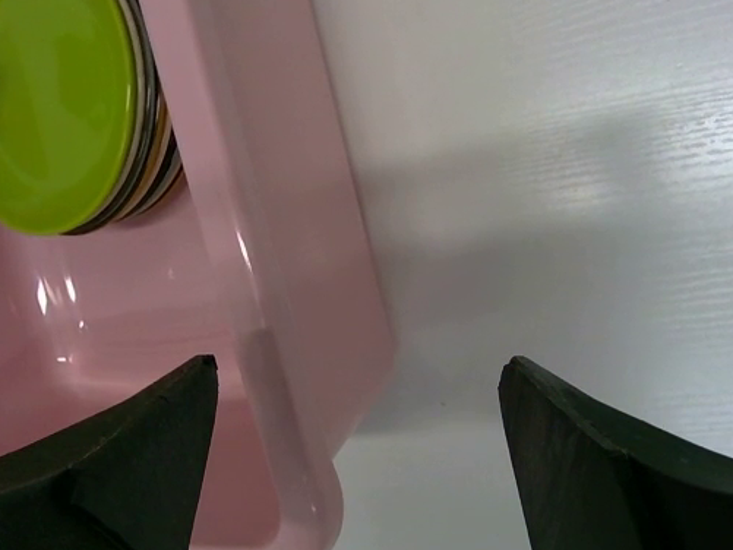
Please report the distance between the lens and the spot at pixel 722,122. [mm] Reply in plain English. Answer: 233 millimeters, roughly.
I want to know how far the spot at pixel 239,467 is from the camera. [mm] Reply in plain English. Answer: 250 millimeters, roughly.
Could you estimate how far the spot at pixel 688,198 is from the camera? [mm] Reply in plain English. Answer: The camera is 242 millimeters from the spot at pixel 688,198.
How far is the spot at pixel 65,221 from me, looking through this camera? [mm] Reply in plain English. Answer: Maybe 298 millimeters.
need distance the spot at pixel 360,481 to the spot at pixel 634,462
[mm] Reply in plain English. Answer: 274 millimeters or so.
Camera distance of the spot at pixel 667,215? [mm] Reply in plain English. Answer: It's 246 millimeters away.
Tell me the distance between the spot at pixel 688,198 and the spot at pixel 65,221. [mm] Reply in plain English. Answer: Best guess: 298 millimeters.
